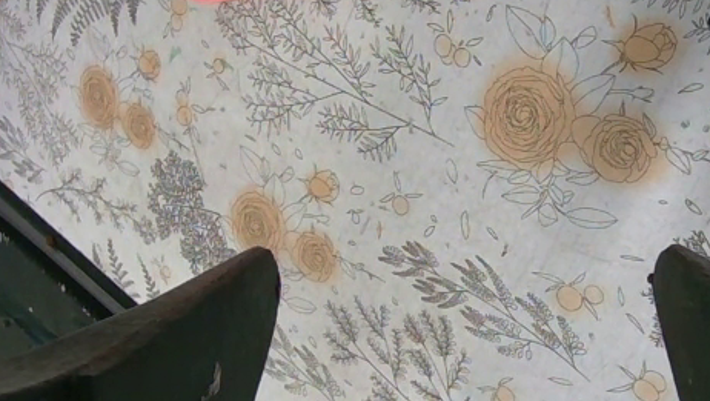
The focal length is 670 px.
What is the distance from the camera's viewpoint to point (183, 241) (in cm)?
42.0

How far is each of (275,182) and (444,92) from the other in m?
0.115

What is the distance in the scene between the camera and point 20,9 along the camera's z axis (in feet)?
1.569

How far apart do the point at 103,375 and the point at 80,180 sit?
416 mm

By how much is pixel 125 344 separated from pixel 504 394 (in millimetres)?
235

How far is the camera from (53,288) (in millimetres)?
520

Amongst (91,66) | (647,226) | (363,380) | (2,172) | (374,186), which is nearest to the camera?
(647,226)

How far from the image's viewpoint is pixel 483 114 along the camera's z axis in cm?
27.6

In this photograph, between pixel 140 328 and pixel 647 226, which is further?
pixel 647 226

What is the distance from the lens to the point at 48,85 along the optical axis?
47.5 centimetres

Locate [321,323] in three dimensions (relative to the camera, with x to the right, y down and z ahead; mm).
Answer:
(-16, 65, 362)

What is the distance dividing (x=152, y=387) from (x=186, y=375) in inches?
0.43

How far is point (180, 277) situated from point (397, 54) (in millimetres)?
212

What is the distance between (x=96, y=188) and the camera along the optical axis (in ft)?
1.528

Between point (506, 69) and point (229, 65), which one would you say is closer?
point (506, 69)

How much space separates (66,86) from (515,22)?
1.050 ft

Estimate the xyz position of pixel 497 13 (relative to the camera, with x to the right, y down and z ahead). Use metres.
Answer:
(0.058, -0.076, 0.263)

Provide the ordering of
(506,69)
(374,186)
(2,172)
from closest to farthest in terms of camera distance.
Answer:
1. (506,69)
2. (374,186)
3. (2,172)

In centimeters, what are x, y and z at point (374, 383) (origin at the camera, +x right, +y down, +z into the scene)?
(1.1, 9.4, 34.7)

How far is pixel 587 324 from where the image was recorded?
265 mm

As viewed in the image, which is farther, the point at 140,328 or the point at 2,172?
the point at 2,172

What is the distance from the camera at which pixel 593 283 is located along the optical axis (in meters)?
0.260

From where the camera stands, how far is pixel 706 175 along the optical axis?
224mm
